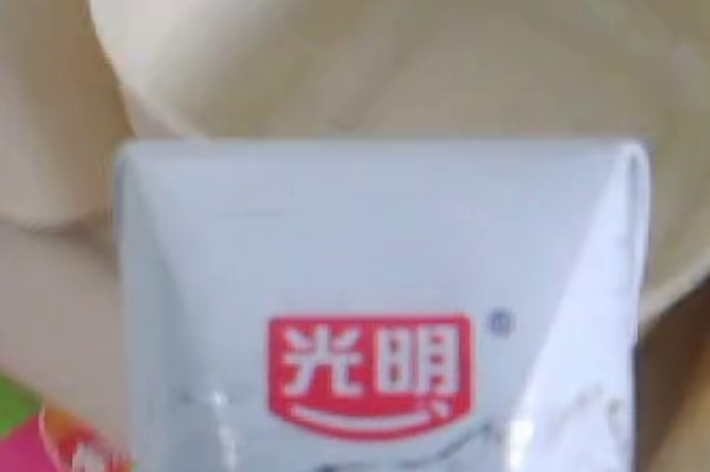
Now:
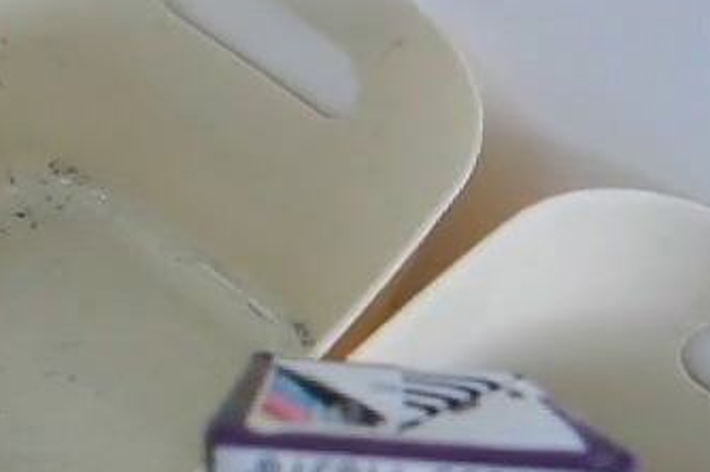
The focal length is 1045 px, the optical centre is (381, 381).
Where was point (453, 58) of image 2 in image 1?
out of view
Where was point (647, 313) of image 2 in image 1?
out of view
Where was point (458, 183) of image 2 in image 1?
out of view
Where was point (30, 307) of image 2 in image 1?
out of view
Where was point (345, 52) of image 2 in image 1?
out of view
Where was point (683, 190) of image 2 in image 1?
out of view
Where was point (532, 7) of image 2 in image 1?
out of view
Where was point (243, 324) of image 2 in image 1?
out of view
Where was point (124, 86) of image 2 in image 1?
out of view
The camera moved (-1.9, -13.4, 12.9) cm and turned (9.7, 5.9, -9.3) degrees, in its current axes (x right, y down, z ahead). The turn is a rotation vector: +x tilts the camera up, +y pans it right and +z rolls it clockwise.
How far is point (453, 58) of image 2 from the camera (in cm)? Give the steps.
Match in image 1: out of view, so can't triangulate
Depth: about 26.6 cm
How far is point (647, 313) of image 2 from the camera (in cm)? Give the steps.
Match in image 1: out of view, so can't triangulate
Depth: about 28.1 cm
